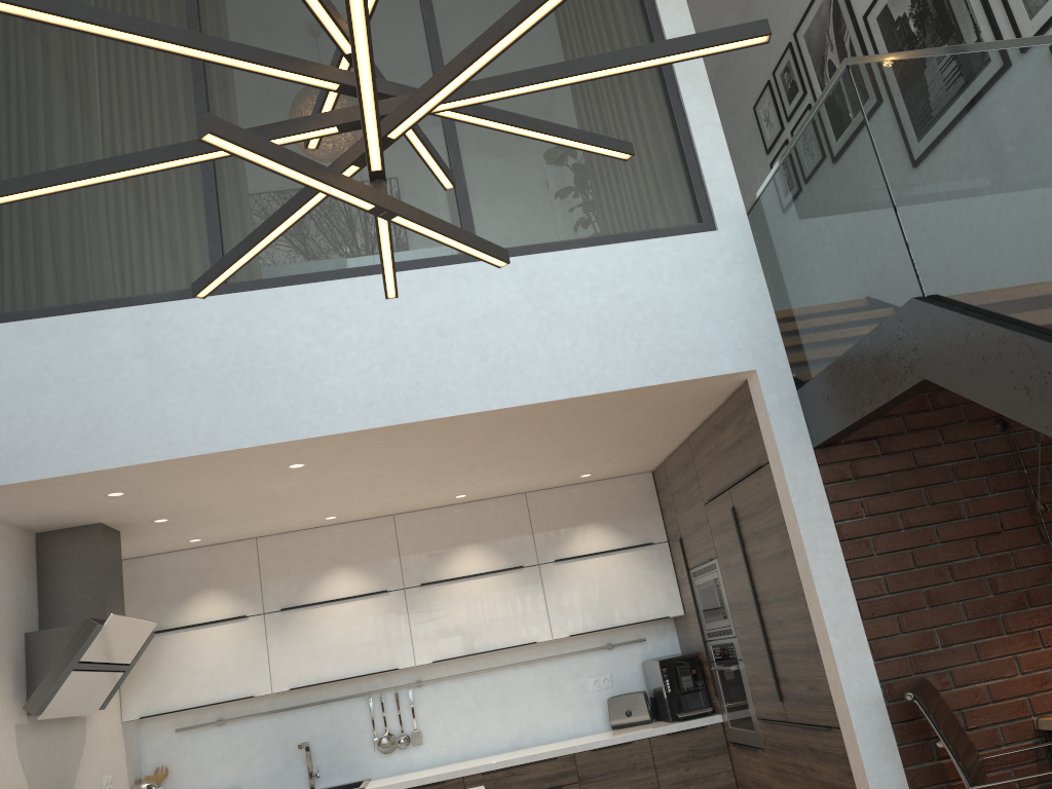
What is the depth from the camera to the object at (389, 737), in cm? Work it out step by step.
Edges: (380, 695), (392, 753)
Physical size across the view ≈ 37.2 cm
Size in pixels = √((392 - 380)² + (753 - 695)²) = 59 px
Focal length ≈ 910 px
Depth = focal length × physical size / size in pixels = 910 × 37.2 / 59 = 573.8 cm
